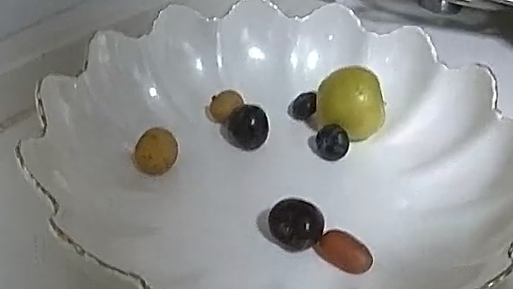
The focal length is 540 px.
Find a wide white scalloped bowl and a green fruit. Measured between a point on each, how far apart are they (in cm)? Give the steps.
Wide white scalloped bowl: at (440, 194), depth: about 30.3 cm
Green fruit: at (347, 100), depth: about 32.4 cm
Gap in the image plane: about 8.0 cm
Depth gap = 32.4 - 30.3 = 2.1 cm
Distance = sqrt(gap in the image plane^2 + depth gap^2) = sqrt(8.0^2 + 2.1^2) = 8.3 cm
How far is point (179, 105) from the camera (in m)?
0.36
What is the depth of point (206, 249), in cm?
28.7
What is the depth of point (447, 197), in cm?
29.9
